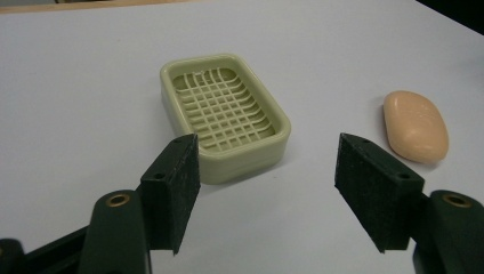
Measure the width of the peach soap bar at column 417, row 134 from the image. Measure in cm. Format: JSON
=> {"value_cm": 5.8}
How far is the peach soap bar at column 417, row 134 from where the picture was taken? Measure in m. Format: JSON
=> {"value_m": 0.228}
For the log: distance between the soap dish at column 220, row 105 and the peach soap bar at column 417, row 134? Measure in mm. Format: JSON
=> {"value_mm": 184}
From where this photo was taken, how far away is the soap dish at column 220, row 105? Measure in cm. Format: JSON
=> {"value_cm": 22.8}
